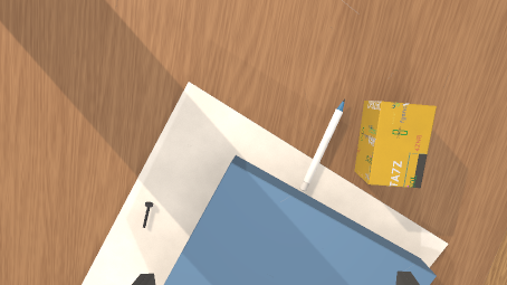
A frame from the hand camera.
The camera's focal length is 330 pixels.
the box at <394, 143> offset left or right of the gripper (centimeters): 9 to the right
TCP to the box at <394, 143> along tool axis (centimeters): 15
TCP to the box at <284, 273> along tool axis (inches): 6
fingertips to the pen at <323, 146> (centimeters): 19
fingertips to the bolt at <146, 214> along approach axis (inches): 7
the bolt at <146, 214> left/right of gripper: left
